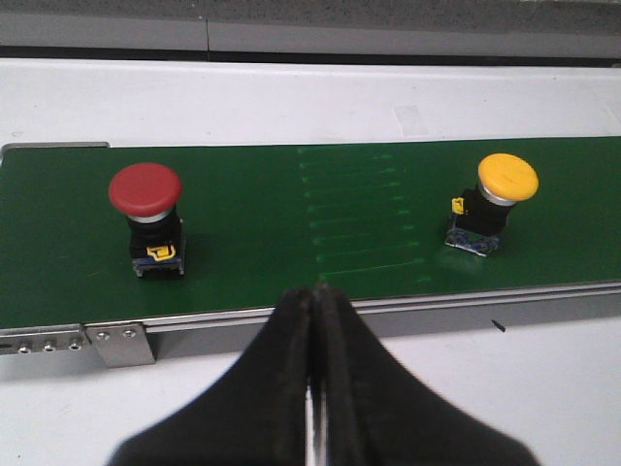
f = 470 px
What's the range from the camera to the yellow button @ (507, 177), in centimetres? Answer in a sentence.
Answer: In camera coordinates, the yellow button @ (507, 177) has a depth of 31.0 centimetres.
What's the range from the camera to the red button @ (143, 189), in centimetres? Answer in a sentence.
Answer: In camera coordinates, the red button @ (143, 189) has a depth of 26.7 centimetres.
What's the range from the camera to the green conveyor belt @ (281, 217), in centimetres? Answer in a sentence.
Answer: In camera coordinates, the green conveyor belt @ (281, 217) has a depth of 35.8 centimetres.
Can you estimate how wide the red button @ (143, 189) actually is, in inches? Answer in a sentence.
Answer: Edge to edge, the red button @ (143, 189) spans 1.5 inches.
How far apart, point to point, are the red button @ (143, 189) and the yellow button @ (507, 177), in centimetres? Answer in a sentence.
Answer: Measured in 3D, the distance from the red button @ (143, 189) to the yellow button @ (507, 177) is 22.6 centimetres.
